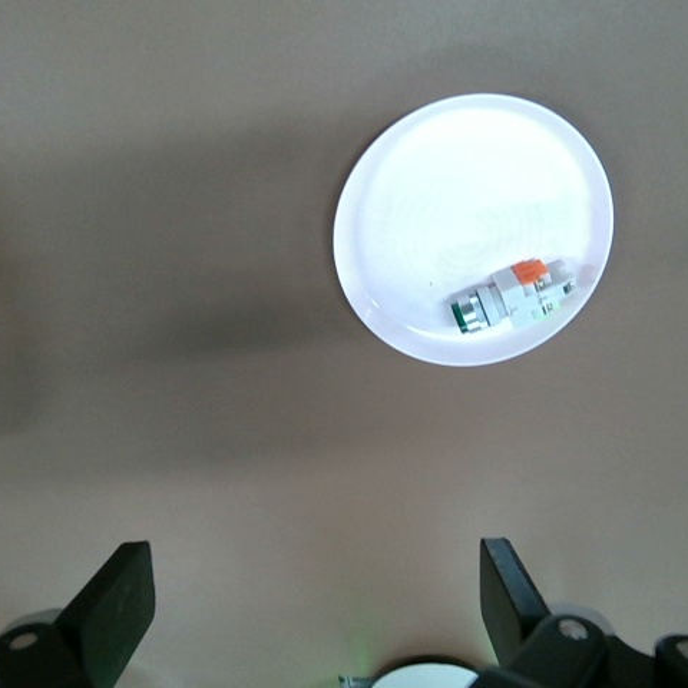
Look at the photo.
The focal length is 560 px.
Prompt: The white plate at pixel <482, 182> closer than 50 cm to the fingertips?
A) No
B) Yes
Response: B

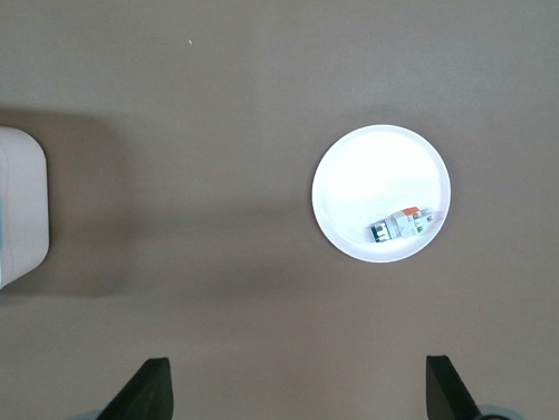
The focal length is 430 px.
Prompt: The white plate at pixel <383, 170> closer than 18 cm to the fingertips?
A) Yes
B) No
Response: B

